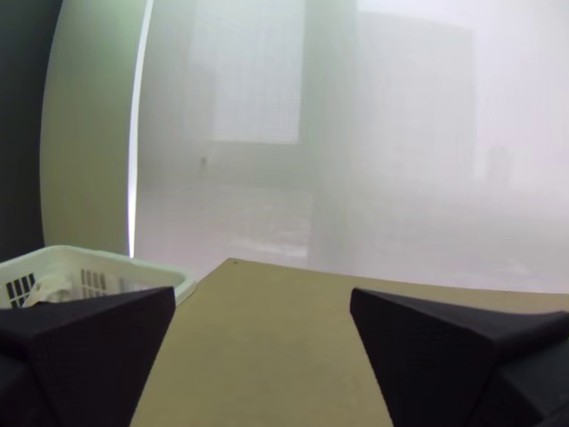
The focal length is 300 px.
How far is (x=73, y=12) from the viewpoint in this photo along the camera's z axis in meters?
0.754

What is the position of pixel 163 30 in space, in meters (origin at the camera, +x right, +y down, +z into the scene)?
(-0.326, -0.515, 0.677)

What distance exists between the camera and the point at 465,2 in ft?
1.633

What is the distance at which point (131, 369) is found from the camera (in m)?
0.068

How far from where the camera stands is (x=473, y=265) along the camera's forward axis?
1.998 feet

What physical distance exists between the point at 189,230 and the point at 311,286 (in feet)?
1.385

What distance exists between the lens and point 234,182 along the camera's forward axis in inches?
27.67

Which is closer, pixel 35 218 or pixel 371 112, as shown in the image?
pixel 371 112

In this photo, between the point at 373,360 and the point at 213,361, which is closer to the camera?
the point at 373,360

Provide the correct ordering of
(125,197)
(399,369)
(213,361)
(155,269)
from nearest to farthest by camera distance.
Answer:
(399,369) < (213,361) < (155,269) < (125,197)

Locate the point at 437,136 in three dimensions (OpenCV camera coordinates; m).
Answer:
(0.338, -0.168, 0.585)

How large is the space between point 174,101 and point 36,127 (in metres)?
0.745

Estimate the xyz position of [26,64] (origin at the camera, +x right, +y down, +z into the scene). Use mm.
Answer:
(-1002, -606, 741)

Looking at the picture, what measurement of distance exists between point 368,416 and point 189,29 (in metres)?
0.866

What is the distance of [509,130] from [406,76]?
0.929ft

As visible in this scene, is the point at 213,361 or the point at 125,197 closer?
the point at 213,361

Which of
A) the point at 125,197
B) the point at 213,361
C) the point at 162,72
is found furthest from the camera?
the point at 125,197

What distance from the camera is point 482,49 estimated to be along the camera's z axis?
20.34 inches

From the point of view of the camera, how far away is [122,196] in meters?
0.799

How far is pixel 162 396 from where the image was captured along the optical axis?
0.199 meters

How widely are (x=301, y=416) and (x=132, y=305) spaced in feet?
0.646

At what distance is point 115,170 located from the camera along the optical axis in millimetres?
791

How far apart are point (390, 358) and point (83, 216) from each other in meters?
1.055
